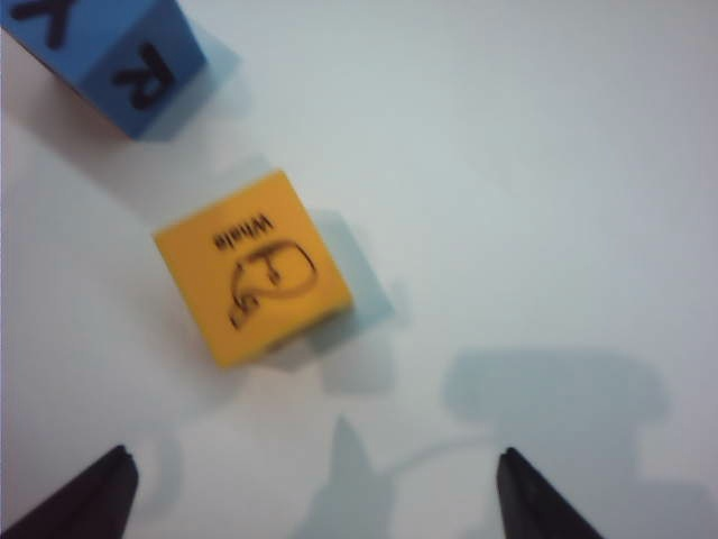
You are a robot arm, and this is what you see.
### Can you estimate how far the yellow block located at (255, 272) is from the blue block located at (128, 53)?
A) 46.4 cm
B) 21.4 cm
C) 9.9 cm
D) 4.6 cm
C) 9.9 cm

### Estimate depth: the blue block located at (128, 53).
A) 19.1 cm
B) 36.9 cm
A) 19.1 cm

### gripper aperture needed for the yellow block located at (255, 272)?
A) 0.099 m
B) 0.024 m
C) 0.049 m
C) 0.049 m

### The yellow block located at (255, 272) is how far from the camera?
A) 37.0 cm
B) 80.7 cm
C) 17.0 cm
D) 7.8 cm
C) 17.0 cm

